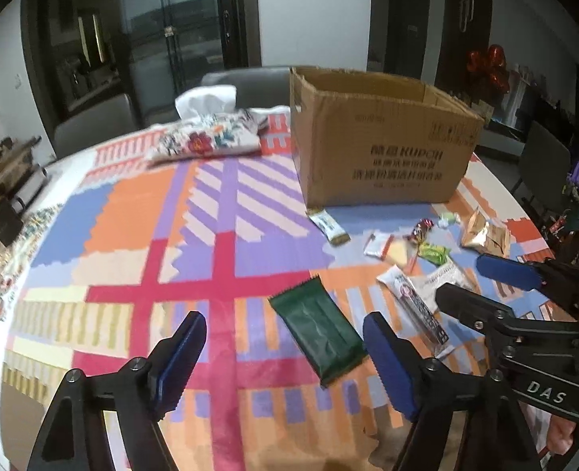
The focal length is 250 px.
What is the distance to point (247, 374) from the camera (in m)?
0.179

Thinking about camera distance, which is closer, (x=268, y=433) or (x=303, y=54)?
(x=268, y=433)

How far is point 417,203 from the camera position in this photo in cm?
32.6

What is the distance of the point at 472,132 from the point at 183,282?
389 millimetres

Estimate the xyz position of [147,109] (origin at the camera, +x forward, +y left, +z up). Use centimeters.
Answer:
(125.9, 90.9, 83.3)

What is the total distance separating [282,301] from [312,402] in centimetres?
9.4

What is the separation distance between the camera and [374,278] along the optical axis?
242 millimetres

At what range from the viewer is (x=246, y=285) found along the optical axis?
238mm

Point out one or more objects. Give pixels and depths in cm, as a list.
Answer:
- floral tissue pouch [207,138]: 38.0 cm
- dark green packet [319,330]: 19.6 cm
- striped patchwork tablecloth [147,234]: 28.8 cm

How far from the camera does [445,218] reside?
0.296 m

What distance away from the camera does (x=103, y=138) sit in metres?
0.609

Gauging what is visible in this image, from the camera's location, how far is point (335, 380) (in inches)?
6.89

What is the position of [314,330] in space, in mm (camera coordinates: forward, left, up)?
(197, -22, -80)

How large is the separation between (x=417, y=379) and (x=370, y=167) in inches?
9.69

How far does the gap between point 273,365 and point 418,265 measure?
190mm

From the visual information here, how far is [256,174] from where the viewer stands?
1.211ft

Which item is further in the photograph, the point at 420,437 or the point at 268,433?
the point at 268,433

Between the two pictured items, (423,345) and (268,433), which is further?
(423,345)
